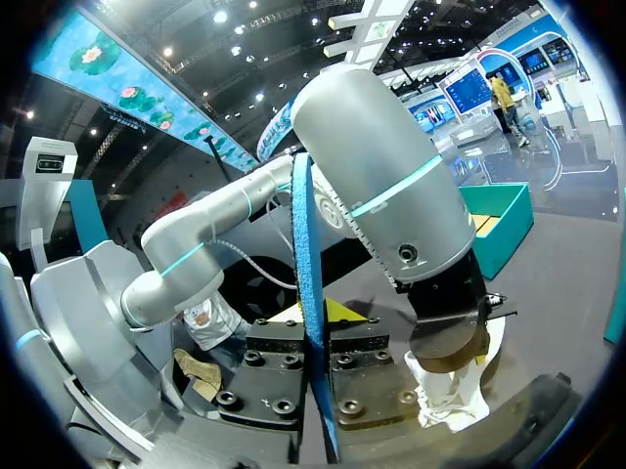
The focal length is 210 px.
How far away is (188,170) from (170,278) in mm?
7519

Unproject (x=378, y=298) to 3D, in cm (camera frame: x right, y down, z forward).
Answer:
(21.5, 25.9, 68.4)

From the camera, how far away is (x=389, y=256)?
0.526ft

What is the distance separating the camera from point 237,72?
171.33 inches

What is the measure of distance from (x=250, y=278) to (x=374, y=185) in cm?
279.8

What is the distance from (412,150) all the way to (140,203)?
8309 mm

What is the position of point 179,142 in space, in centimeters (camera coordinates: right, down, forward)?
(-465.8, -281.9, 546.0)

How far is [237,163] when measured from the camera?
22.713ft

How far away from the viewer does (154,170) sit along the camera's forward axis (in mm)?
5589

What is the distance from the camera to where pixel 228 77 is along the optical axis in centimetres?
434.4

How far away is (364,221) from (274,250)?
2.568 metres

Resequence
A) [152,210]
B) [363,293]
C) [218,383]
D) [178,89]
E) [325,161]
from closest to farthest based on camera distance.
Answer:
1. [325,161]
2. [363,293]
3. [218,383]
4. [178,89]
5. [152,210]

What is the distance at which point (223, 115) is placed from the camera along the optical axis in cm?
564.0

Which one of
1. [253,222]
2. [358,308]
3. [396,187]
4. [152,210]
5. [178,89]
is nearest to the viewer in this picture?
[396,187]

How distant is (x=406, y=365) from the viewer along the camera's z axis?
1.183ft

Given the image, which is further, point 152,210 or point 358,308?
point 152,210

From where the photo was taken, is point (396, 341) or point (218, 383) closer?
point (396, 341)

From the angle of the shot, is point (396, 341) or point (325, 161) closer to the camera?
point (325, 161)

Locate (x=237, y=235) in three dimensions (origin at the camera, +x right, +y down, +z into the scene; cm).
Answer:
(-103.6, 13.3, 253.8)

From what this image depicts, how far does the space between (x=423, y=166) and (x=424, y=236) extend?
0.164 ft

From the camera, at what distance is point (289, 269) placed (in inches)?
104.97

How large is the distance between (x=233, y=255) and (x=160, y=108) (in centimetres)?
478.1

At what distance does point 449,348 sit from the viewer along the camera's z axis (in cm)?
11.9
